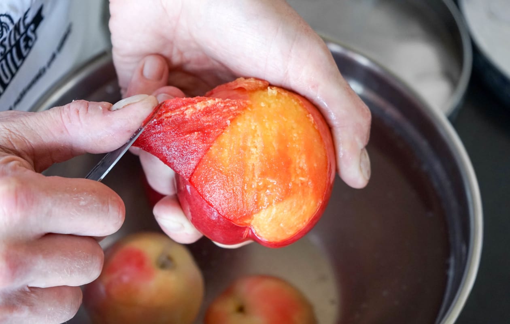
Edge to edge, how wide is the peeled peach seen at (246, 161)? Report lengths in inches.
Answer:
2.8 inches
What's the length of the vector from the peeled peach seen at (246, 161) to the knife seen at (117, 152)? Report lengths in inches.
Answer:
2.1 inches
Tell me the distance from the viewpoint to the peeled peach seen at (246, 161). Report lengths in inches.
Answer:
10.3 inches
